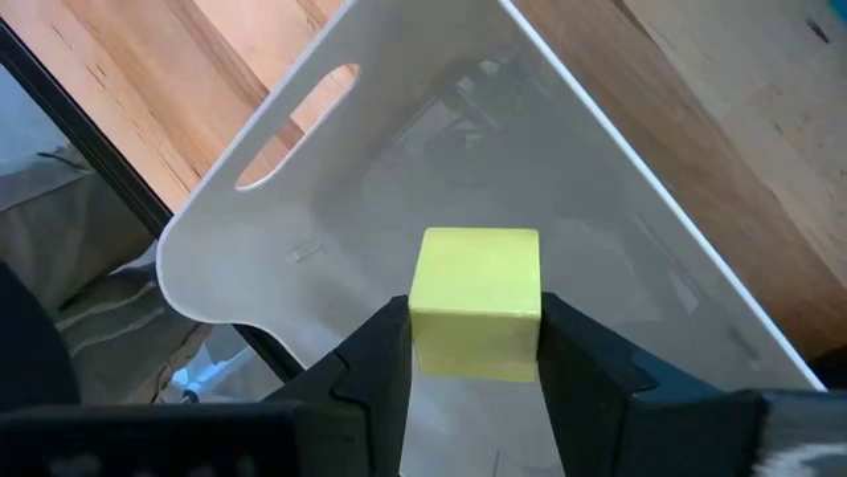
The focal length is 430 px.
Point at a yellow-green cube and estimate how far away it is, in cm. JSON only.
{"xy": [477, 304], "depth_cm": 9.7}
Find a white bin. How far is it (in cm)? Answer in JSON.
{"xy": [330, 146], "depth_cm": 20.6}
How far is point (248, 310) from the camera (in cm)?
17.0
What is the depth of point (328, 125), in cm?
19.5
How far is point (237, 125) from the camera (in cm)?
21.5
